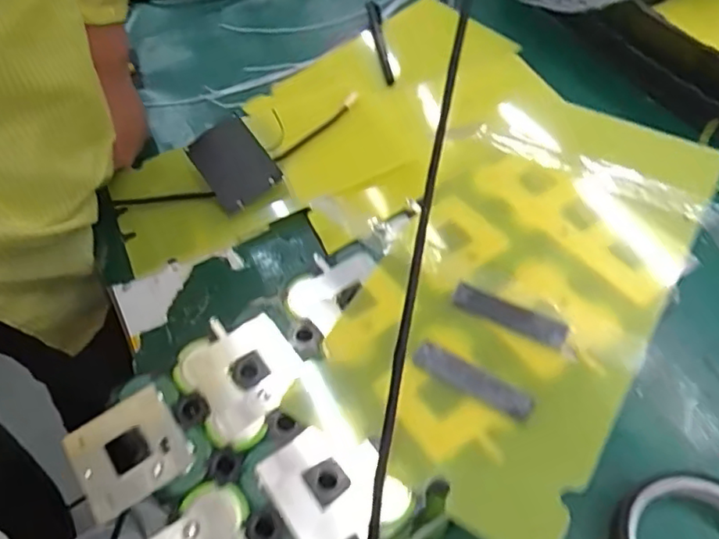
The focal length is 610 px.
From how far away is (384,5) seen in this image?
732 mm

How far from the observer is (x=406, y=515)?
0.271 m

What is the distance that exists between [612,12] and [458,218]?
1.222ft

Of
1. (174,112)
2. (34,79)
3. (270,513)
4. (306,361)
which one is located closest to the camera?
(270,513)

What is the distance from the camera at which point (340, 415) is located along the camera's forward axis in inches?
11.64

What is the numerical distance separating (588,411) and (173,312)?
0.328m

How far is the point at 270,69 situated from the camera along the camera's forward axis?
0.659 meters

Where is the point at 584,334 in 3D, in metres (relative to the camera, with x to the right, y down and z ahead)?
(0.113, 0.033, 0.317)

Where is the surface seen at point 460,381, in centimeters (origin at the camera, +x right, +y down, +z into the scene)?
(5.0, 5.5, 30.5)

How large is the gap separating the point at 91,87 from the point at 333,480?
0.349m

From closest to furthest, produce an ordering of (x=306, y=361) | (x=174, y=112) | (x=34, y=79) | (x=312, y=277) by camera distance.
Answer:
(x=306, y=361) < (x=312, y=277) < (x=34, y=79) < (x=174, y=112)

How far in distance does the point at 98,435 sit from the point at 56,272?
0.245 metres

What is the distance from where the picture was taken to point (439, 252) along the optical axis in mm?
348

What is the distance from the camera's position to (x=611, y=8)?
605mm

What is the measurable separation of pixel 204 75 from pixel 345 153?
8.28 inches

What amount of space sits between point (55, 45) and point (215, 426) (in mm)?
283

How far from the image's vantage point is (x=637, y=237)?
35.1 cm

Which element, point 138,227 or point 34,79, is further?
point 138,227

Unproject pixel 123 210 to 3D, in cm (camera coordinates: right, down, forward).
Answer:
(-21.8, -5.5, 54.6)

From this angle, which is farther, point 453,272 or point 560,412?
point 453,272

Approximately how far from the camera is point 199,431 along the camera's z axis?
29.3 centimetres

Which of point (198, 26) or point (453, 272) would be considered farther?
point (198, 26)

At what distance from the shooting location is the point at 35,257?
0.459 meters
